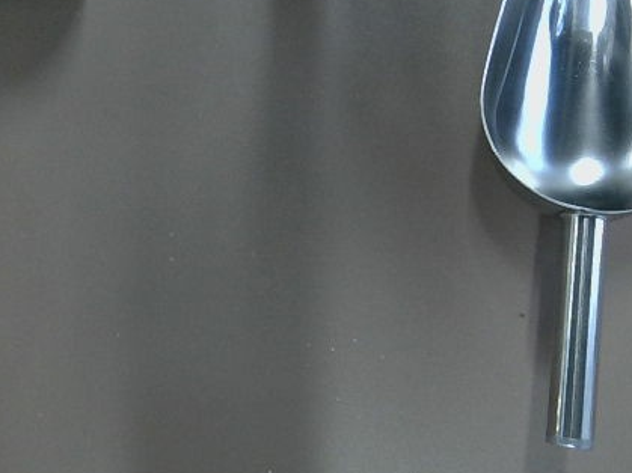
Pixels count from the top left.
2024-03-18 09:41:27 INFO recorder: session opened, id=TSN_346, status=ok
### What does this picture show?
It shows a shiny, silver-coloured scoop resting on a dark, plain surface.

### How far away does the surface at column 373, row 279 sit from the point where this was shot? Use a full sentence.
The scene depth at the surface at column 373, row 279 is 0.329 metres.

### Please tell me the depth of the shiny metal scoop at column 596, row 73 as seen from the camera. Use a full sentence.
The camera is separated from the shiny metal scoop at column 596, row 73 by 0.305 metres.

### What's the as-the-crow-flies distance from the shiny metal scoop at column 596, row 73 to the surface at column 521, row 375? Use a full sentence.
From the shiny metal scoop at column 596, row 73 to the surface at column 521, row 375 it is 0.142 metres.

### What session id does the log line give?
TSN_346

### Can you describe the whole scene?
A shiny metal scoop with a straight handle lies on a plain, dark grey-brown surface at the right side of the view, with part of its bowl cut off by the edge. The rest of the surface is mostly bare, with a few small specks. A dark, blurry shape shows in the top left corner.

### Determine whether the surface at column 400, row 106 is located at a distance greater than 0.7 metres from the camera.
No.

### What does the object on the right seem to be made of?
It seems to be made of polished metal.

